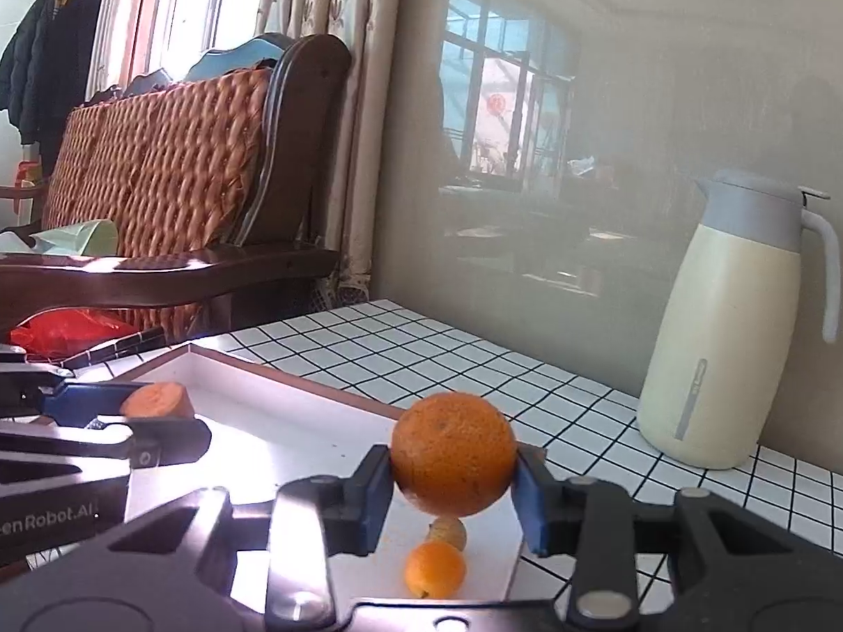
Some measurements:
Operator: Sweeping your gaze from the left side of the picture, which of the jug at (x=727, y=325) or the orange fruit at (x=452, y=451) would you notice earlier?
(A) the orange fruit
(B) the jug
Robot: A
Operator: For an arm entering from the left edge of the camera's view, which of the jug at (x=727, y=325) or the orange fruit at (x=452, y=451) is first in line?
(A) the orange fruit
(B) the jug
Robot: A
